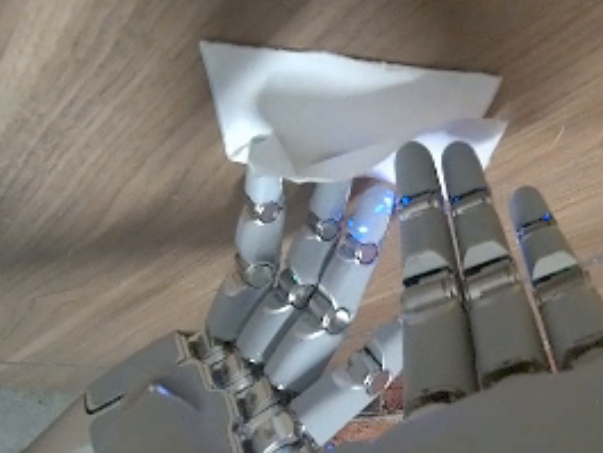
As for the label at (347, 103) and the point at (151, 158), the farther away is the point at (151, 158).
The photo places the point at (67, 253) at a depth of 34.3 centimetres.
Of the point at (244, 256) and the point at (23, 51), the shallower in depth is the point at (23, 51).
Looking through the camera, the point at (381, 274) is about 37.4 centimetres away.
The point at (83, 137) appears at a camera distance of 22.8 centimetres.
